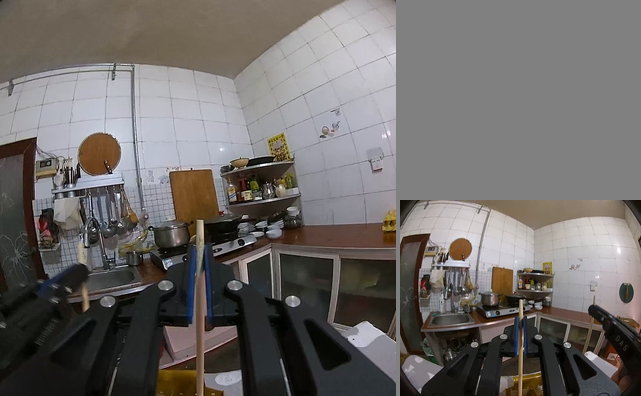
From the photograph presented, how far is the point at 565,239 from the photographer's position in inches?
60.36

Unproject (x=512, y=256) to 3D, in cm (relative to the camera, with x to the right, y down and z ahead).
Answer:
(-15.4, -77.5, 173.0)

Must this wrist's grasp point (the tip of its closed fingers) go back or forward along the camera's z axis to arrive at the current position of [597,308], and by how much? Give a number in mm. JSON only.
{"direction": "back", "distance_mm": 23}

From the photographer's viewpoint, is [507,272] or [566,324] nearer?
[566,324]

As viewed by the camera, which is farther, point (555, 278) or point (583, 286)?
point (555, 278)

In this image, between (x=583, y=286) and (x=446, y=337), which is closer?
(x=446, y=337)

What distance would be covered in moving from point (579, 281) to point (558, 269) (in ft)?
1.681

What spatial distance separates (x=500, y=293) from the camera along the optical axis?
62.65 inches

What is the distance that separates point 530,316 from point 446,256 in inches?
59.16

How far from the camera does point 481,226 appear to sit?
117.7cm

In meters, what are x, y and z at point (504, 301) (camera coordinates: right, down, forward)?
(-0.267, 0.091, 1.583)

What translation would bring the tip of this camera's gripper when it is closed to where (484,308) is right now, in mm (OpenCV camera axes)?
(-424, 116, 903)

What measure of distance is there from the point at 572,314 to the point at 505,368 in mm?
1286

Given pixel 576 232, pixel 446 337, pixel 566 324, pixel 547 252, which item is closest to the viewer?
pixel 446 337

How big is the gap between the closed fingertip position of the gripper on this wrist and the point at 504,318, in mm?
955

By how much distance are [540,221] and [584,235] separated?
3.564ft

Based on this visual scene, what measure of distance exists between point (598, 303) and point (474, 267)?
6.921ft

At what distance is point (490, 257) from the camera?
4.615ft

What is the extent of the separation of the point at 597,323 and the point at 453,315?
1.759 meters

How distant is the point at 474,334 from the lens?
90.4 centimetres

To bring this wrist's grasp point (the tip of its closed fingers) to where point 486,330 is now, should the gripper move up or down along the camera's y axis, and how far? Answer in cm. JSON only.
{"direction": "down", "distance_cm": 33.1}

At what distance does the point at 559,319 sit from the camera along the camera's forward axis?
1.152 metres

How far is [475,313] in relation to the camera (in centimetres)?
111.1

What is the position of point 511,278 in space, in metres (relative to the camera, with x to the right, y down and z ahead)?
(-0.171, -0.339, 1.728)

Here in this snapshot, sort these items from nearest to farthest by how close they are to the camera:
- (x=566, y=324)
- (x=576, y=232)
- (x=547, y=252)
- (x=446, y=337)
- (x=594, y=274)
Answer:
(x=446, y=337), (x=566, y=324), (x=594, y=274), (x=576, y=232), (x=547, y=252)

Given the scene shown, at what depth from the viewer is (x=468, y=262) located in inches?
45.33

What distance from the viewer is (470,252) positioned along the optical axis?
1142 mm
